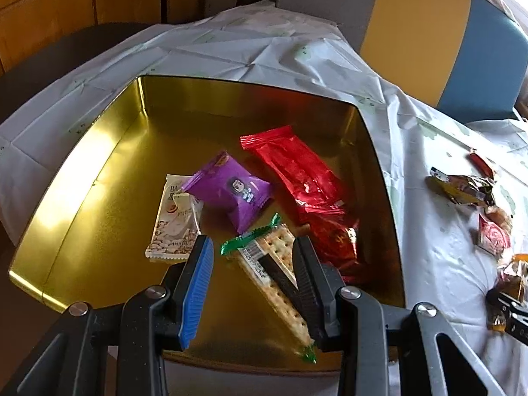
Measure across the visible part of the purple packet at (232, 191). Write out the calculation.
Real span ≈ 6.1 cm
Edges: (201, 168), (259, 212)
Apparent span = √((259 - 201)² + (212 - 168)²) = 73 px
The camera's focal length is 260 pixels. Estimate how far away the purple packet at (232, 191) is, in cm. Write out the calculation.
Depth = focal length · real span / apparent span = 260 · 6.1 / 73 = 21.7 cm
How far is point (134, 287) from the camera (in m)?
0.178
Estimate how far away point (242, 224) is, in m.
0.213
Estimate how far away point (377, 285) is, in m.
0.175
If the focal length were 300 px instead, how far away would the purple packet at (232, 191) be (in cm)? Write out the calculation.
Depth = focal length · real span / apparent span = 300 · 6.1 / 73 = 25.1 cm
